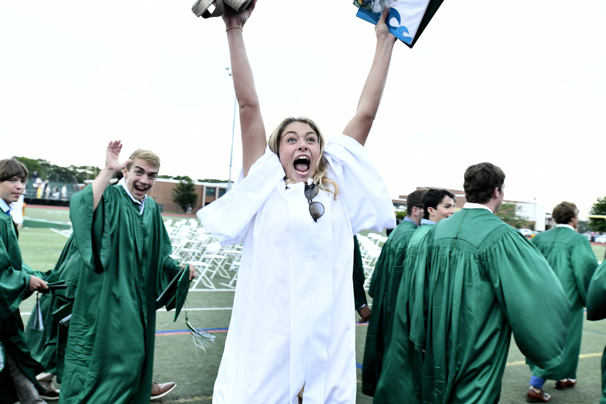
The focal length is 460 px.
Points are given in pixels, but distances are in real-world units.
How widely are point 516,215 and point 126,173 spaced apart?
55.4m

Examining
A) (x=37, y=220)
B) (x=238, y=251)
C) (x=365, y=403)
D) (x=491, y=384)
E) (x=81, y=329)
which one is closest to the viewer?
(x=491, y=384)

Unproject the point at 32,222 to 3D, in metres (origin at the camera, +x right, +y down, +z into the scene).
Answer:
(-13.02, 1.00, 22.08)

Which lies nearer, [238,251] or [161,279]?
[161,279]

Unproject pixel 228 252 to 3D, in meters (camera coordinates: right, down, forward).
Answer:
(-1.72, 1.16, 10.62)

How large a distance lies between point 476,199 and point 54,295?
3.55 meters

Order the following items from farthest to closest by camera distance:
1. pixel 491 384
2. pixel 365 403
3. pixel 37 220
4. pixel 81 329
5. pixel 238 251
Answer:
pixel 37 220, pixel 238 251, pixel 365 403, pixel 81 329, pixel 491 384

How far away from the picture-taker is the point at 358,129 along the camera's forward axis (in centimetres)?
185

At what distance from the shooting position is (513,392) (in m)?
4.70

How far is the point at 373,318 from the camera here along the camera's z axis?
412cm

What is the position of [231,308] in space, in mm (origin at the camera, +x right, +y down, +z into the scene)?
(-1196, 1783, 7703)

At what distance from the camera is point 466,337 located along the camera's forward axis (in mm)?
2686

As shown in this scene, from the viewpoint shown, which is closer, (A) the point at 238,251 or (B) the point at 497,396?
(B) the point at 497,396

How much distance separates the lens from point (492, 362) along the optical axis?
2.62 metres

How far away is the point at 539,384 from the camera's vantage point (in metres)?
4.48

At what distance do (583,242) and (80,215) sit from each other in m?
4.81

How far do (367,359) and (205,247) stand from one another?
10.2m

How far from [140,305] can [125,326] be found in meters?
0.19

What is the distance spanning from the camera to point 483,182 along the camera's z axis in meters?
2.91

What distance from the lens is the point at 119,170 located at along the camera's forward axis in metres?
2.91

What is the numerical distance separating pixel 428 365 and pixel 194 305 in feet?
17.9

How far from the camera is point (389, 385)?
342 centimetres

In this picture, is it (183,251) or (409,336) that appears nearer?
(409,336)
